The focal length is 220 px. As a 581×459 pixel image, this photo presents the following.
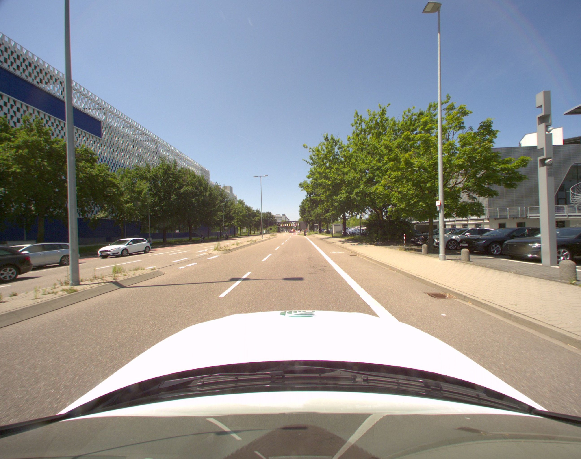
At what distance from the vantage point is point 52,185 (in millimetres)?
20535

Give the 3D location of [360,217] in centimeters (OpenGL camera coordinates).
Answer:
(838, 129, -2781)

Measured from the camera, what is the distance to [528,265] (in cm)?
745

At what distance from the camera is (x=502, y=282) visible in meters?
5.27

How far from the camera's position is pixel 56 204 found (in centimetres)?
2227

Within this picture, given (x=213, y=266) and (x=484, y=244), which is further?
(x=484, y=244)

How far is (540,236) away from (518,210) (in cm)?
3011

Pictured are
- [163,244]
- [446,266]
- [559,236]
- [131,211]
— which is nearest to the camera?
[446,266]

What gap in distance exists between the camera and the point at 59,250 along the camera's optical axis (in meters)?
13.1

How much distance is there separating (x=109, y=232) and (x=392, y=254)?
55550mm

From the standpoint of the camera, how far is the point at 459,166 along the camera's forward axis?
9.39 m

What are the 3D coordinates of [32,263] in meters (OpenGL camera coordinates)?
(-10.56, -1.41, -8.75)

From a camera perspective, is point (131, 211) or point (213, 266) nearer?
point (213, 266)

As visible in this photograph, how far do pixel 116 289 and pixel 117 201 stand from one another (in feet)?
88.5

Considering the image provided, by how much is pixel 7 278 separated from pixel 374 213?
925 inches

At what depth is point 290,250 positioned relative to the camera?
15831 millimetres

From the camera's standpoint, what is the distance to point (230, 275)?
7.47 meters

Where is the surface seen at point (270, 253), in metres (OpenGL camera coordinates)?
(-1.56, -1.64, -14.26)

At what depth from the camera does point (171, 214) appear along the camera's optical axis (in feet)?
137

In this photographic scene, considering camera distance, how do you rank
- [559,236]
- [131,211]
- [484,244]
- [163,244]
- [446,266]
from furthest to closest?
[163,244], [131,211], [484,244], [559,236], [446,266]

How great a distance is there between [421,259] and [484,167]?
17.4 ft

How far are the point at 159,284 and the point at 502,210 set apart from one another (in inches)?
1538

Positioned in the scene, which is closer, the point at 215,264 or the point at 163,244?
the point at 215,264
